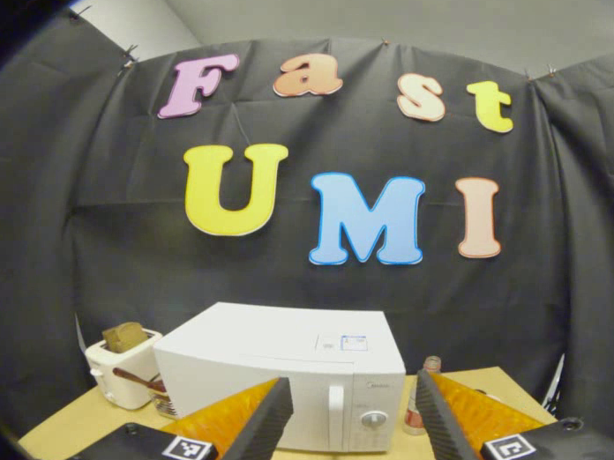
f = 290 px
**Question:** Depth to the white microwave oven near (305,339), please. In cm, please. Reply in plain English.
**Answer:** In this image, the depth of the white microwave oven near (305,339) is roughly 47.9 centimetres.

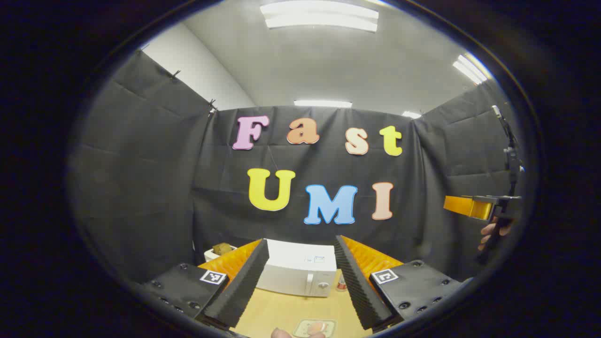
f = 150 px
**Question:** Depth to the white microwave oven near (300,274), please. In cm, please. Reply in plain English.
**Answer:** In this image, the depth of the white microwave oven near (300,274) is roughly 50.6 centimetres.

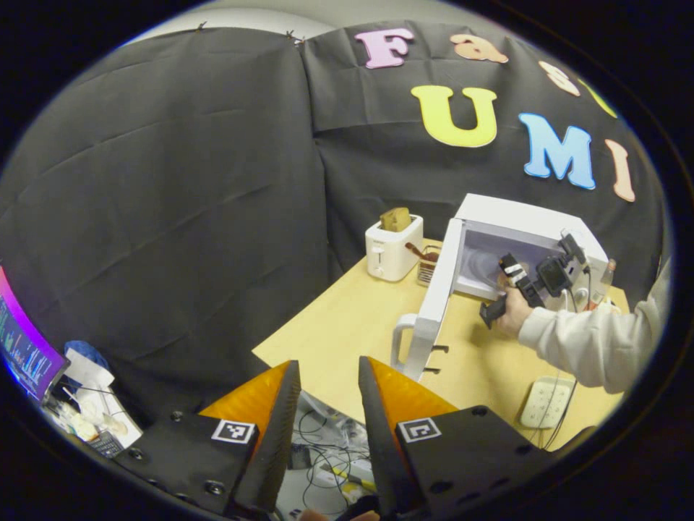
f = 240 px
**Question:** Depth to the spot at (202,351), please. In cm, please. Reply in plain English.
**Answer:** In this image, the depth of the spot at (202,351) is roughly 73.3 centimetres.

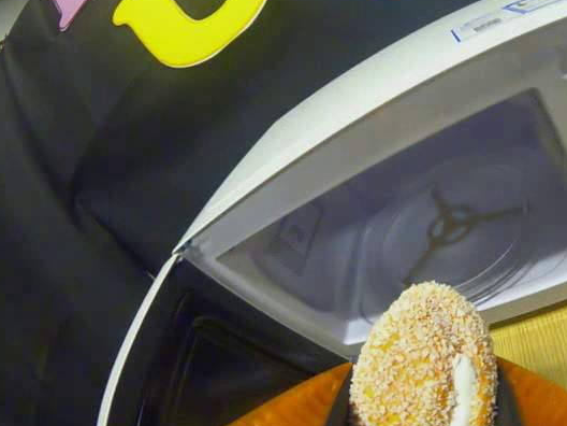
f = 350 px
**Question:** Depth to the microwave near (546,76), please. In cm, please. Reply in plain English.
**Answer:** In this image, the depth of the microwave near (546,76) is roughly 11.7 centimetres.

